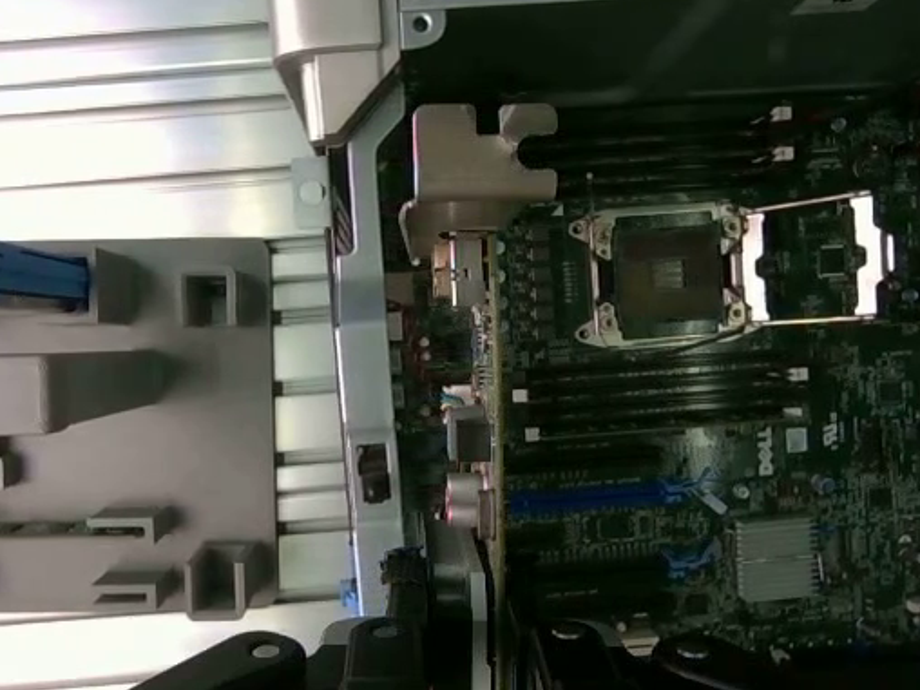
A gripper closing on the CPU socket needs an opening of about 8.0 cm.
